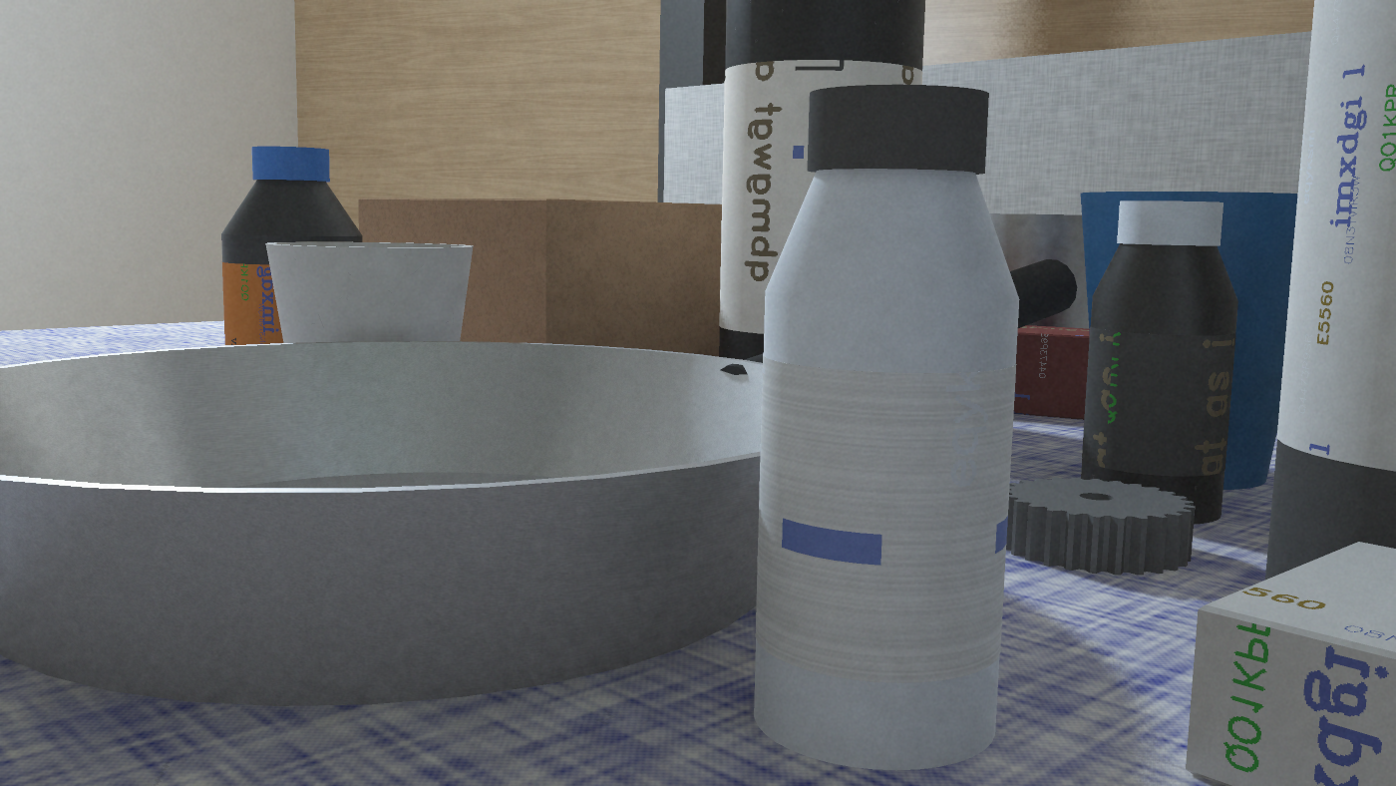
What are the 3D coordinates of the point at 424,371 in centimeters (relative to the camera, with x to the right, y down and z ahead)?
(-9.4, -0.7, 42.3)

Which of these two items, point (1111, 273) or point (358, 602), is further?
point (1111, 273)

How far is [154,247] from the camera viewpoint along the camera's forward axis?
3401 mm

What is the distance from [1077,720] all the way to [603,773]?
88 mm

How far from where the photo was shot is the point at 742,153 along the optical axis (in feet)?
1.759

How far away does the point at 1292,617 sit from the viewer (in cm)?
19.4

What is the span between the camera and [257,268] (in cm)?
48.4

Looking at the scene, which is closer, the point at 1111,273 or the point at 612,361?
the point at 1111,273

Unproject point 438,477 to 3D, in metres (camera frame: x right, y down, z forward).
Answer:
(-0.085, 0.027, 0.403)

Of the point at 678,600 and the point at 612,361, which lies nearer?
the point at 678,600

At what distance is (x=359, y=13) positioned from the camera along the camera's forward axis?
376.0cm

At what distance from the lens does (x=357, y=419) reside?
1.350ft

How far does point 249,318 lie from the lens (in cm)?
48.8

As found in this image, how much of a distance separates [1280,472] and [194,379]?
31.2 cm

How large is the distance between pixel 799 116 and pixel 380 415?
21.9 cm

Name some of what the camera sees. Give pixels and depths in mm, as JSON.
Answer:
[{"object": "gear", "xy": [1099, 526], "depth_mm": 318}]

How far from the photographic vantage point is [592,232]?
0.598 metres

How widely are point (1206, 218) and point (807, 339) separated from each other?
22.0cm
